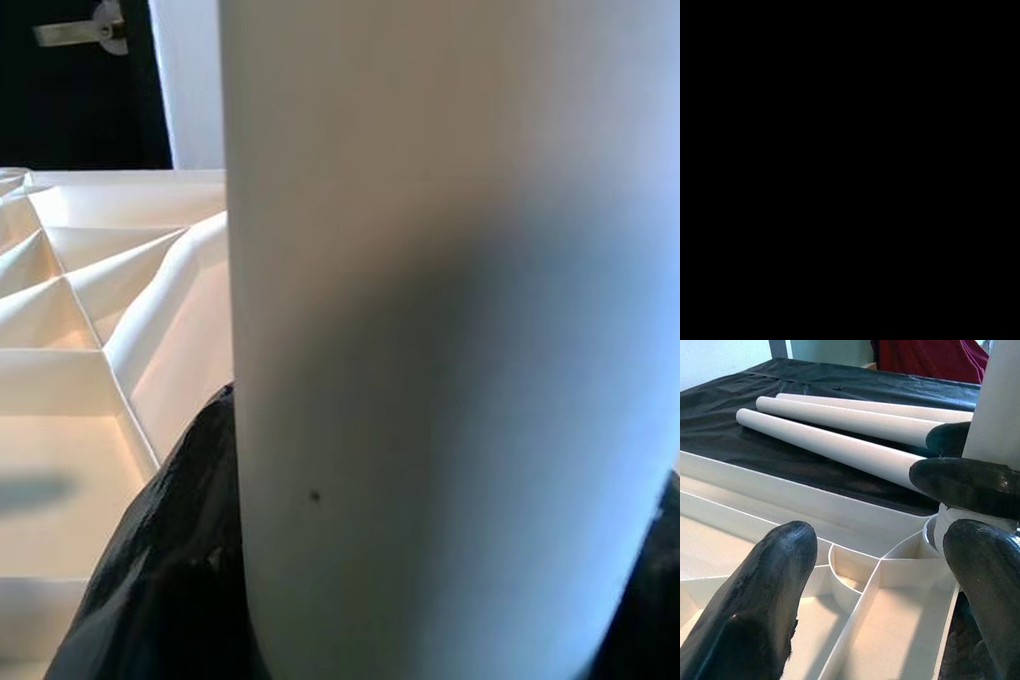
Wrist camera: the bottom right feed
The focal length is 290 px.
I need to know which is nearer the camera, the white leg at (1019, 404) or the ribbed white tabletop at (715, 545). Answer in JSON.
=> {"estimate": "white leg"}
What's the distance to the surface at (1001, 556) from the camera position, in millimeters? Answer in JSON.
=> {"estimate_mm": 69}
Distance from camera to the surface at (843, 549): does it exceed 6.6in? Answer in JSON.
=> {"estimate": true}
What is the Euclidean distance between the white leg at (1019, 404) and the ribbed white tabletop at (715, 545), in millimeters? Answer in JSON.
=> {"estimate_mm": 239}
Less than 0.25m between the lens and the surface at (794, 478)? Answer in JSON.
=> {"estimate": false}
